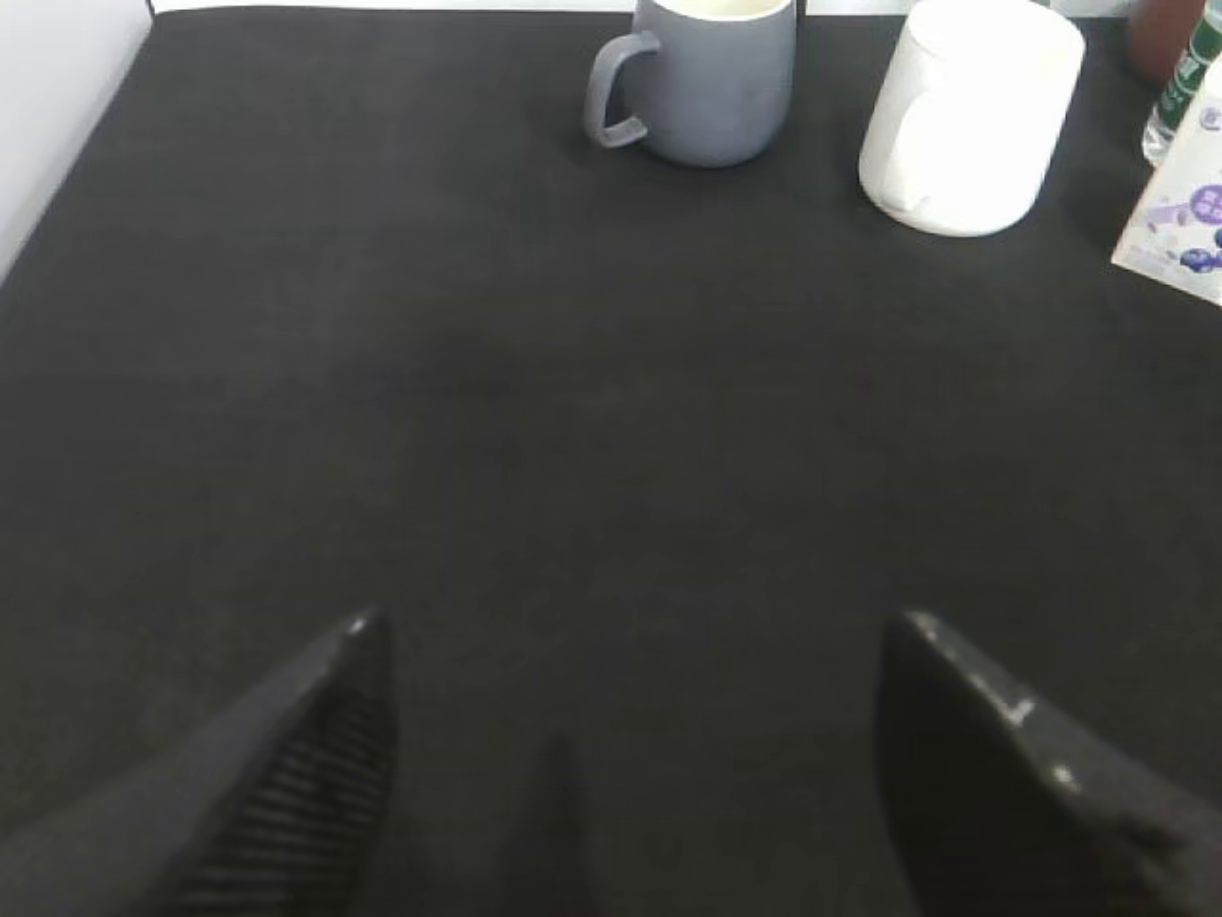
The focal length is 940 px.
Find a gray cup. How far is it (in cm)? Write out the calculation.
Location: (711, 75)
Endpoints: (589, 84), (791, 84)
Size in the image = 791 − 589 = 202 px
Real size ≈ 10.4 cm
Distance = focal length × real size ÷ size in the image = 940 × 10.4 ÷ 202 = 48.4 cm
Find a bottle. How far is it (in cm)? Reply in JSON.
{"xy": [1177, 86], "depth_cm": 49.7}
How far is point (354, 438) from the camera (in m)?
0.373
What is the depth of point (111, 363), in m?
0.398
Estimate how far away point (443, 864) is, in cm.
26.8
